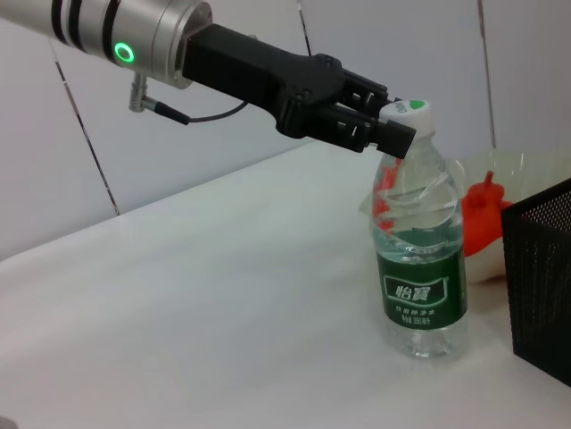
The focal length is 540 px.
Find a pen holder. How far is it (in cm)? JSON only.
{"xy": [536, 223], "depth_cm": 31.2}
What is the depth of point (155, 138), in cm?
88.8
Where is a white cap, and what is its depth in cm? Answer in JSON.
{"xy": [413, 113], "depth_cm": 32.2}
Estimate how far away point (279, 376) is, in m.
0.419
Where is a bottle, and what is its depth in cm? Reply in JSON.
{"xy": [417, 207], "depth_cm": 33.6}
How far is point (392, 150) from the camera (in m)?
0.326
